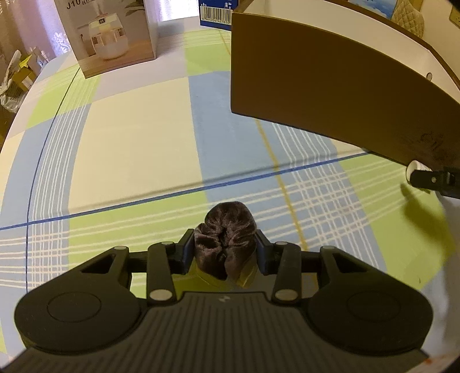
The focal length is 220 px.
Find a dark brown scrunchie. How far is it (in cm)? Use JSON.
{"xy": [224, 240], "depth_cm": 13.3}
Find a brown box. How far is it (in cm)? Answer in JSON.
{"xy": [336, 70], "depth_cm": 14.6}
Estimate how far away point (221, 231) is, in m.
0.135
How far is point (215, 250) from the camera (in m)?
0.125
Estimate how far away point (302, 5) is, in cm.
25.9
